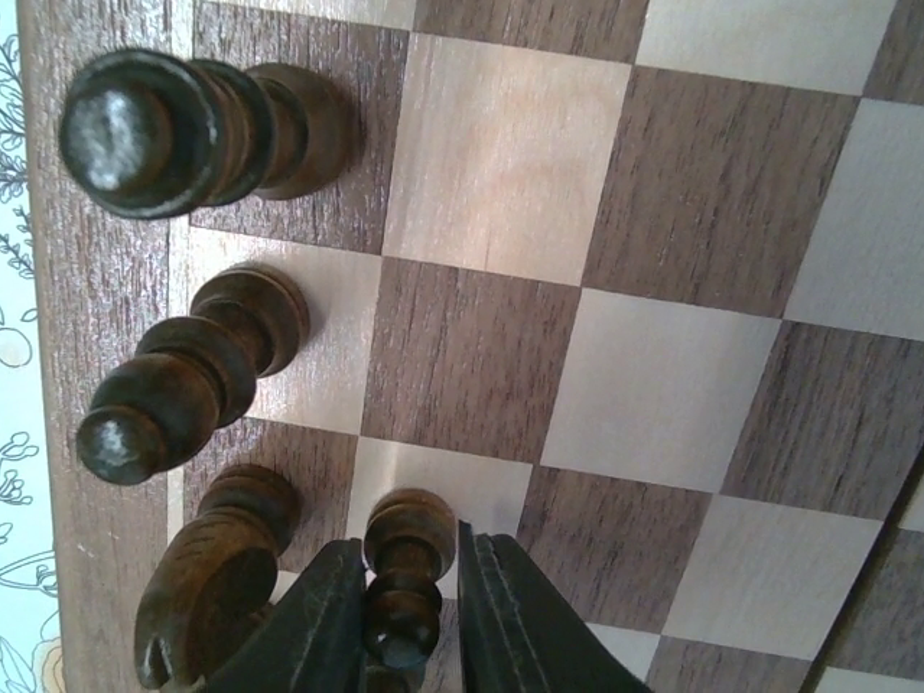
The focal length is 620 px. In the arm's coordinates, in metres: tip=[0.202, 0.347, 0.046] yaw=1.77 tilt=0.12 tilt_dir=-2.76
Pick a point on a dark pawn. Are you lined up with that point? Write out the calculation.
Dark pawn: pixel (404, 621)
Going straight down, the gripper lands at: (424, 572)
Error right in the picture ≈ -0.001 m
Error up in the picture ≈ 0.003 m
Picture right, in the arm's axes = (cos(yaw), sin(yaw)) = (cos(1.77), sin(1.77)) = (-0.198, 0.980)
Picture up, in the arm's axes = (-sin(yaw), cos(yaw)) = (-0.980, -0.198)
Move = error right * picture right + error up * picture up = -0.001 * (-0.198, 0.980) + 0.003 * (-0.980, -0.198) = (-0.003, -0.002) m
New position = tip + move = (0.202, 0.347) + (-0.003, -0.002) = (0.199, 0.345) m
Distance to move = sqrt((-0.003)^2 + (-0.002)^2) = 0.004 m
Lined up (within 0.02 m)? 0.004 < 0.02, so yes
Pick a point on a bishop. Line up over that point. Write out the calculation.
Bishop: pixel (179, 383)
Going straight down, the gripper lands at: (424, 572)
Error right in the picture ≈ -0.024 m
Error up in the picture ≈ 0.039 m
Picture right, in the arm's axes = (cos(yaw), sin(yaw)) = (cos(1.77), sin(1.77)) = (-0.198, 0.980)
Picture up, in the arm's axes = (-sin(yaw), cos(yaw)) = (-0.980, -0.198)
Move = error right * picture right + error up * picture up = -0.024 * (-0.198, 0.980) + 0.039 * (-0.980, -0.198) = (-0.033, -0.031) m
New position = tip + move = (0.202, 0.347) + (-0.033, -0.031) = (0.169, 0.316) m
Distance to move = sqrt((-0.033)^2 + (-0.031)^2) = 0.045 m
Lined up before moving (within 0.02 m)? 0.045 >= 0.02, so no
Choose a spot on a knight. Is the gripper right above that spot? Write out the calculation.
Knight: pixel (208, 578)
Going straight down, the gripper lands at: (424, 572)
Error right in the picture ≈ -0.028 m
Error up in the picture ≈ 0.010 m
Picture right, in the arm's axes = (cos(yaw), sin(yaw)) = (cos(1.77), sin(1.77)) = (-0.198, 0.980)
Picture up, in the arm's axes = (-sin(yaw), cos(yaw)) = (-0.980, -0.198)
Move = error right * picture right + error up * picture up = -0.028 * (-0.198, 0.980) + 0.010 * (-0.980, -0.198) = (-0.004, -0.029) m
New position = tip + move = (0.202, 0.347) + (-0.004, -0.029) = (0.198, 0.318) m
Distance to move = sqrt((-0.004)^2 + (-0.029)^2) = 0.029 m
Lined up (within 0.02 m)? 0.029 >= 0.02, so no
